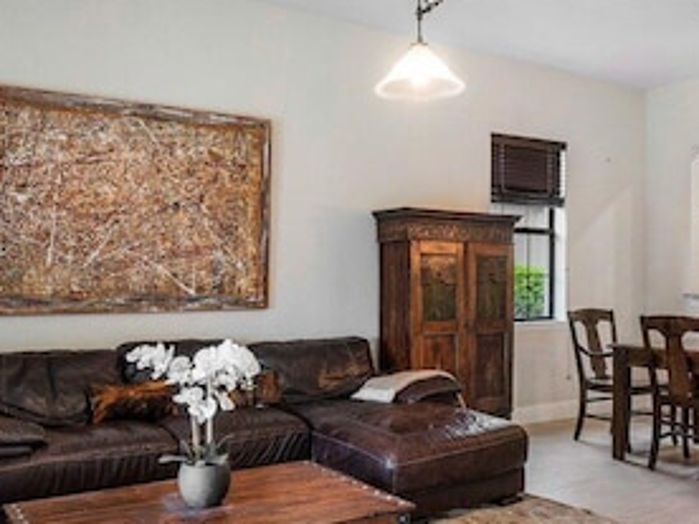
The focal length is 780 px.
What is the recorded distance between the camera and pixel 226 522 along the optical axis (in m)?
2.56

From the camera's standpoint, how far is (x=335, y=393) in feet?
16.2

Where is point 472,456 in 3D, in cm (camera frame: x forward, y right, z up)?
(390, 62, -99)

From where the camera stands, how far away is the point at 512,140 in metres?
6.57

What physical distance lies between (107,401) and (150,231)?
1.17m

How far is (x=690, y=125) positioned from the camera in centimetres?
704

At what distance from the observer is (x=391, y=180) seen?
5861mm

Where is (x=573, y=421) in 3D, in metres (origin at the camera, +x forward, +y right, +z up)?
(6.65, 1.93, -1.38)

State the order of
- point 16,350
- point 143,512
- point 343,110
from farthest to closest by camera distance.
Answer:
point 343,110, point 16,350, point 143,512

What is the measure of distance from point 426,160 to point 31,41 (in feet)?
9.57

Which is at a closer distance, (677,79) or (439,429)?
(439,429)

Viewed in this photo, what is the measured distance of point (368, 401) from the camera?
4.76 m

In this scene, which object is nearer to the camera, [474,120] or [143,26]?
[143,26]

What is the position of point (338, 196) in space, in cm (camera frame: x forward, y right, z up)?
(558, -8, 46)

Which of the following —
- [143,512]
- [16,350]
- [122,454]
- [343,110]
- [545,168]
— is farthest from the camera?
[545,168]

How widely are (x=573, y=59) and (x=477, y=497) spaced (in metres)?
4.03

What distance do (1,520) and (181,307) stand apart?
183 cm

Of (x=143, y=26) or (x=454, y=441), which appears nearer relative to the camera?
(x=454, y=441)

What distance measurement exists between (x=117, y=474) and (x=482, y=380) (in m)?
2.91

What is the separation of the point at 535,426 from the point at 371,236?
219cm

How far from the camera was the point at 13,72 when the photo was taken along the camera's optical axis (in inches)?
172

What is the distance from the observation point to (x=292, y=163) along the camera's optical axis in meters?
5.37

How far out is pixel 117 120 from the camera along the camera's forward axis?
4.64m
